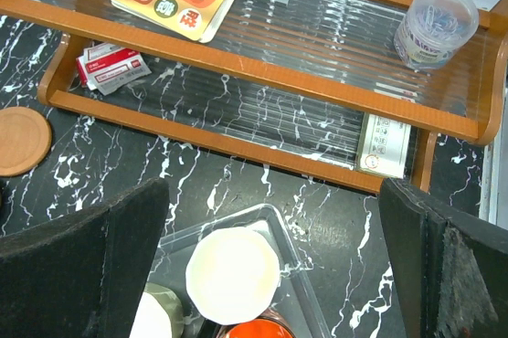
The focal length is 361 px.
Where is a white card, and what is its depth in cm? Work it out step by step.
Position in the image: (384, 145)
Endpoints: (358, 141), (408, 150)
Apparent size = sqrt((408 - 358)**2 + (150 - 141)**2) = 51 px
Actual size ~ 6.2 cm
Distance = focal length * actual size / apparent size = 361 * 6.2 / 51 = 43.9 cm
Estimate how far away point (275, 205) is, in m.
0.45
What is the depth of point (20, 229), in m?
0.42
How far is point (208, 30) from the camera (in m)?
0.34
